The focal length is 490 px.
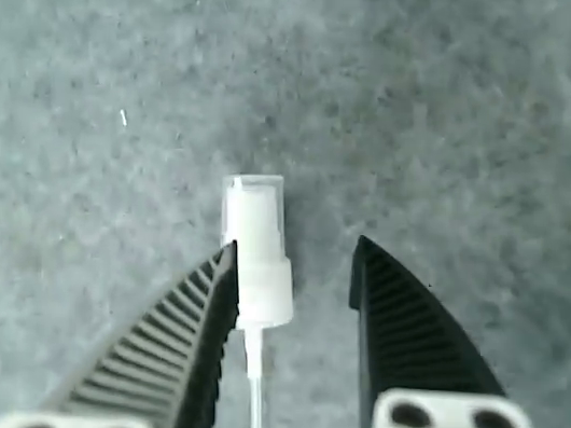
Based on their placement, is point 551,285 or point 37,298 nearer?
point 551,285

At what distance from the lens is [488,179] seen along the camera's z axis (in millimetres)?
138

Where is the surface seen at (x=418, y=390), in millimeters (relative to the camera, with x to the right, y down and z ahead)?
(22, 30, 82)

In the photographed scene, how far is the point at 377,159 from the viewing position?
143 mm

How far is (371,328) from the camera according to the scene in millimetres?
98

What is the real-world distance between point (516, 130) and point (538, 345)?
2.39 inches

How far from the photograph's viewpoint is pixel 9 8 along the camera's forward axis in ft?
0.530

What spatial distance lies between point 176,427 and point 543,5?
0.454 ft

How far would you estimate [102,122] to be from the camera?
0.519 ft

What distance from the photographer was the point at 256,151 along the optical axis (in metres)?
0.150

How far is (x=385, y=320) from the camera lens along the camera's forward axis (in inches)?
3.96

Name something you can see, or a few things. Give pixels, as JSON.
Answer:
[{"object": "clear cap", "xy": [256, 254]}]

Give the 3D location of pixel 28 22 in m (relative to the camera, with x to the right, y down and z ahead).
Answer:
(-0.085, -0.063, 0.161)

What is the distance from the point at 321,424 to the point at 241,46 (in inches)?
4.66

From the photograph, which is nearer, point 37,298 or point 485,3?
point 485,3

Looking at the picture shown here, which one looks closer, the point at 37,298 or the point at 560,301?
the point at 560,301

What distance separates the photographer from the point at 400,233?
5.64 inches
